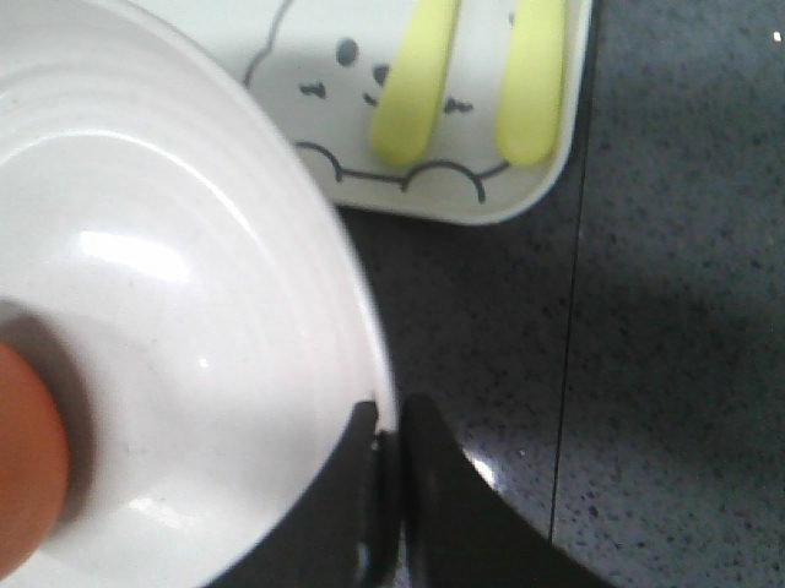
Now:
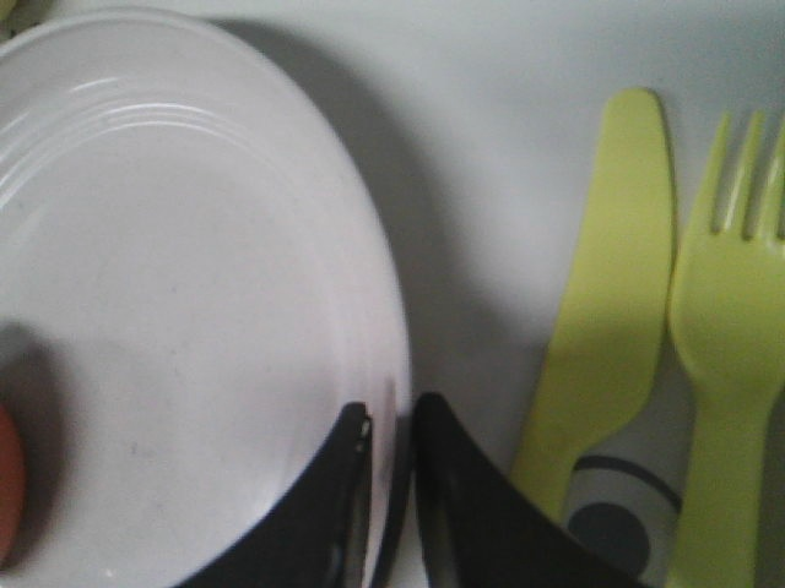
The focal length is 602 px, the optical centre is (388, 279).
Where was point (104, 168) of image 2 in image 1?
out of view
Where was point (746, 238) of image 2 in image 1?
out of view
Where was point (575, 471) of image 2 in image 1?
out of view
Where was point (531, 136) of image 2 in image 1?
out of view
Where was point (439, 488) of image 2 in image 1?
on the gripper
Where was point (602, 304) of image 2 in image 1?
out of view
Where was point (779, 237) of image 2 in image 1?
out of view
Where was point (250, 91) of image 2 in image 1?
out of view
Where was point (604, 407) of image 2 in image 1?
out of view
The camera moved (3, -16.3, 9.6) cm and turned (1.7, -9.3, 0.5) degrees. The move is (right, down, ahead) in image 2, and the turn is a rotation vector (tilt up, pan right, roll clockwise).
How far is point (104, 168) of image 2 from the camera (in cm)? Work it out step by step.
Same point in image 1: out of view, so can't triangulate
Depth: about 17.9 cm
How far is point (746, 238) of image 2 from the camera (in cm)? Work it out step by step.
Same point in image 1: out of view, so can't triangulate
Depth: about 12.5 cm
